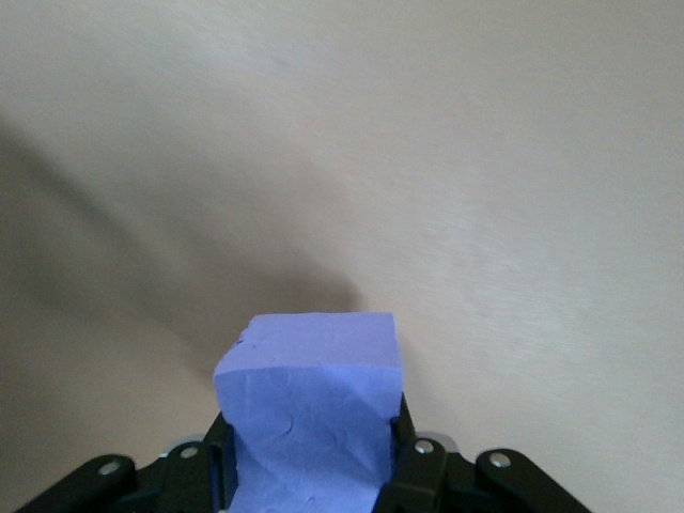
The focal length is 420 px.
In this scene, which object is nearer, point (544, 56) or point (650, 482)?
point (544, 56)

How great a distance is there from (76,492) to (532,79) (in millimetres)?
235

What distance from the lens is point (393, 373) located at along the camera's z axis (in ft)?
0.406

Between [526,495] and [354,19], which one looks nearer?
[526,495]

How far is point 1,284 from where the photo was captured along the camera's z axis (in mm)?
212

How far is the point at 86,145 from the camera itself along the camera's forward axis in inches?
8.06

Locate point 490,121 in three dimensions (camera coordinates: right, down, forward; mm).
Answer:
(72, -68, 203)

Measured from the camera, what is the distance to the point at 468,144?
204mm

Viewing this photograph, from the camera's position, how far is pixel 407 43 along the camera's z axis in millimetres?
200

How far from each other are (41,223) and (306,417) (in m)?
0.178

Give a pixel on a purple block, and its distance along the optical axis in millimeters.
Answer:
(310, 395), 124 millimeters

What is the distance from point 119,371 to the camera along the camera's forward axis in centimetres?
21.7

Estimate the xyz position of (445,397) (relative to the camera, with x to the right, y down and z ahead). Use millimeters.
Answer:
(53, 73, 218)

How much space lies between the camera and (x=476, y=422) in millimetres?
219

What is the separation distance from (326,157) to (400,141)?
0.037 m

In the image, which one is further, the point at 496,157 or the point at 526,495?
the point at 496,157

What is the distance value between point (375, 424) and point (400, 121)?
14.3 centimetres

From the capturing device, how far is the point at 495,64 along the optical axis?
200 mm
